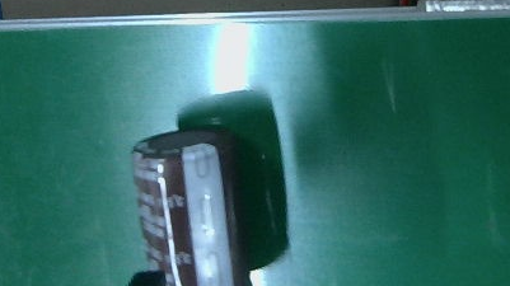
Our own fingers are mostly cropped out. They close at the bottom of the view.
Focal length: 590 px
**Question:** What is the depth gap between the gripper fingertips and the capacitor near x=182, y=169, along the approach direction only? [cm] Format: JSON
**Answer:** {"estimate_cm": 1.1}

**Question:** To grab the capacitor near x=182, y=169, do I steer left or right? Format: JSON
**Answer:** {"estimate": "left"}

